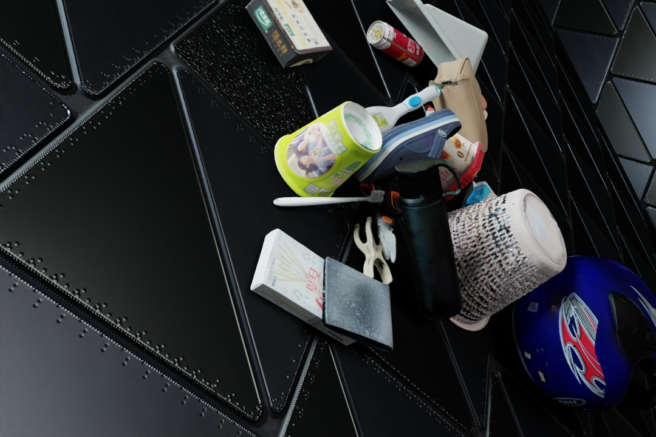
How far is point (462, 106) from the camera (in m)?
1.105
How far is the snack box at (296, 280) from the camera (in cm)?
70.0
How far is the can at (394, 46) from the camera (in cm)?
118.8
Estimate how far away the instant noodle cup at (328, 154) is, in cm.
78.0
